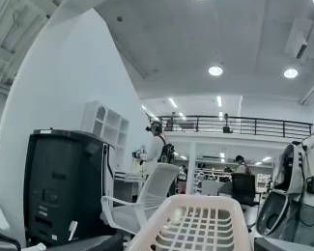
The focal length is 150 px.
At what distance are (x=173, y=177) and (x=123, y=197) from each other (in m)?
1.782

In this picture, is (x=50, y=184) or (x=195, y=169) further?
(x=195, y=169)

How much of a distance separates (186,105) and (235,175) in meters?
6.041

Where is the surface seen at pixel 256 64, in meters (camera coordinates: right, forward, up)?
(3.553, 4.786, 2.544)

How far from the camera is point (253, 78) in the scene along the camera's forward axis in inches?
210.54

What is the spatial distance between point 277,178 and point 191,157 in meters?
4.680

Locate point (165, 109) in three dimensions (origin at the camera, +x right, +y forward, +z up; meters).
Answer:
(0.494, 8.743, 0.936)

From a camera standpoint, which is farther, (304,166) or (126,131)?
(126,131)

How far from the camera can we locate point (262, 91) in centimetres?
536.0

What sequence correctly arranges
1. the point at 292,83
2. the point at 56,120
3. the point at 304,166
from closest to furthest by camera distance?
the point at 304,166 → the point at 56,120 → the point at 292,83

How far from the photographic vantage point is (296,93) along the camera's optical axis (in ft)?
15.389

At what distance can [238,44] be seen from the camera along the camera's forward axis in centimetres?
445.0

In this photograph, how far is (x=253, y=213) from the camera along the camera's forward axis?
248.2 cm

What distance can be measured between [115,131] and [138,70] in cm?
482.1

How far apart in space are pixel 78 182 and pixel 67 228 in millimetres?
333

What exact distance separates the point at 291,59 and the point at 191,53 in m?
3.593

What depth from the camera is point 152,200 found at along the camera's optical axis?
100.5 centimetres

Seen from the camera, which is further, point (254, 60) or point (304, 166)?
point (254, 60)

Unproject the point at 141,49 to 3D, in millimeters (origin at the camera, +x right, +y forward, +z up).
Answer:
(-660, 5848, 2991)

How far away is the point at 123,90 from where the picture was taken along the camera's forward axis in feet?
11.312

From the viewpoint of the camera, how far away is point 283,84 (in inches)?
190.17

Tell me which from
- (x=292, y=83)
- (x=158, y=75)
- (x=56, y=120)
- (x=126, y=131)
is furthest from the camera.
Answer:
(x=158, y=75)

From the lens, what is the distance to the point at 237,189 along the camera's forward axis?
7.149 ft
